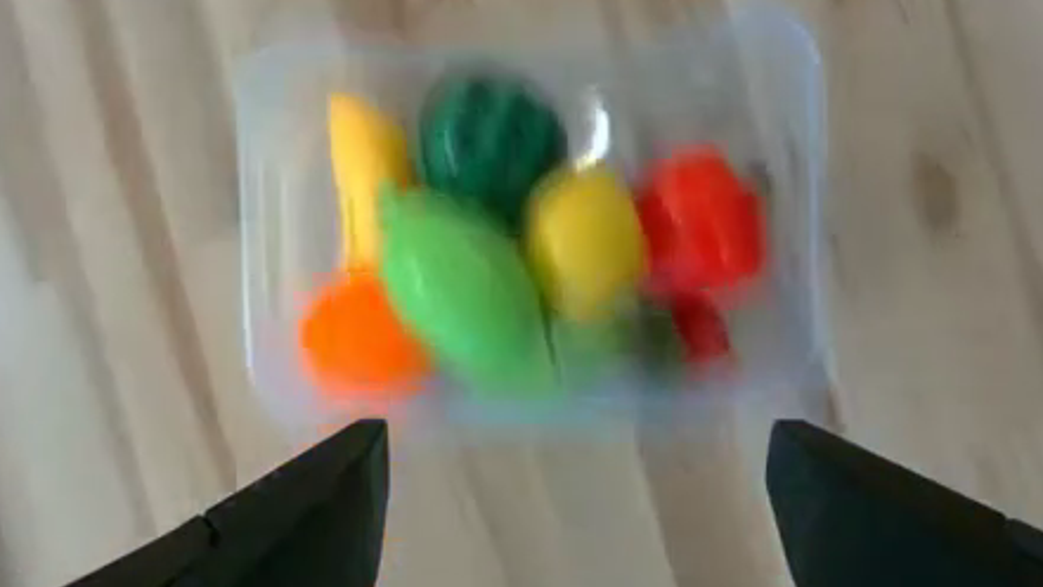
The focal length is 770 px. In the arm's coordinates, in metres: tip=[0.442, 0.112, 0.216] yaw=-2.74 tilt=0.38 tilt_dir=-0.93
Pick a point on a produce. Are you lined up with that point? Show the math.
Produce: at (587, 242)
Spot straight below the gripper: (602, 385)
Offset right in the image ≈ -0.004 m
Offset up in the image ≈ 0.052 m
Image right, in the arm's axes = (cos(yaw), sin(yaw)) = (cos(-2.74), sin(-2.74)) = (-0.920, -0.391)
Image up, in the arm's axes = (-sin(yaw), cos(yaw)) = (0.391, -0.920)
Move = offset right × image right + offset up × image up = -0.004 × (-0.920, -0.391) + 0.052 × (0.391, -0.920) = (0.024, -0.046) m
Target = tip + move = (0.442, 0.112) + (0.024, -0.046) = (0.466, 0.066) m
Distance to move = √(0.024² + (-0.046)²) = 0.052 m
Lined up (within 0.02 m)? 0.052 ≥ 0.02, so no
